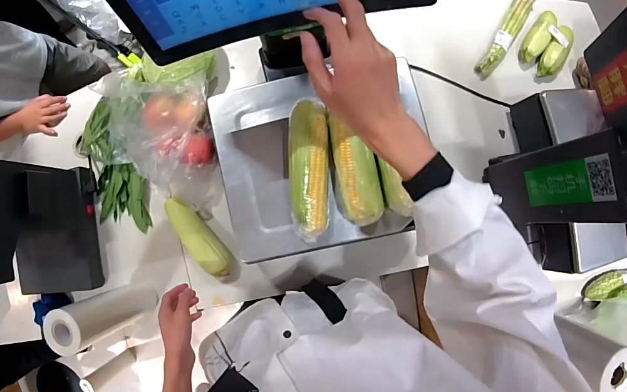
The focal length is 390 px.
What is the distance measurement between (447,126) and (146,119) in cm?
61.5

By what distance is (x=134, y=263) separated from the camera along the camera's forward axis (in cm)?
76.8

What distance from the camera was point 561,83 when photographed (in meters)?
0.79

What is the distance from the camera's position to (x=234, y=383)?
16.64 inches

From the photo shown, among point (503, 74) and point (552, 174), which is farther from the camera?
point (503, 74)

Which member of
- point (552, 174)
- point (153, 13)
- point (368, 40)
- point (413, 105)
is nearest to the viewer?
point (368, 40)

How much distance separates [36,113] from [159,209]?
0.44m

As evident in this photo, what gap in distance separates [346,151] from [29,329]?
3.027ft

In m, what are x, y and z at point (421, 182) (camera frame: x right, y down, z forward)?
(0.114, -0.016, 0.395)

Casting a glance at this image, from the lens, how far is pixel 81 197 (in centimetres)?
73.0

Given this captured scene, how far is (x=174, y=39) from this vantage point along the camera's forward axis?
432mm

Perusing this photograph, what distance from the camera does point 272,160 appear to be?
25.08 inches

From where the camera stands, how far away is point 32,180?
1.793 feet

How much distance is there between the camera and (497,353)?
31.6cm

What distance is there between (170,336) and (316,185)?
0.32 meters

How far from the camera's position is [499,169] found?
2.312 ft

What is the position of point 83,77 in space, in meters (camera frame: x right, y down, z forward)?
(-0.716, -0.413, 1.040)

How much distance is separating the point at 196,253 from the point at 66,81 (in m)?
0.77

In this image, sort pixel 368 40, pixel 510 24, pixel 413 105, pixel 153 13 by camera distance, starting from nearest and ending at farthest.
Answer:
1. pixel 368 40
2. pixel 153 13
3. pixel 413 105
4. pixel 510 24

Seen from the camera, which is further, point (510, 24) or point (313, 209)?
point (510, 24)

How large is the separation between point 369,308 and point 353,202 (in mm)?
187

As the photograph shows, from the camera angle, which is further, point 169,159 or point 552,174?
point 169,159

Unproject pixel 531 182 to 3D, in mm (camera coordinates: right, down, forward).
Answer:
(377, -37, 590)
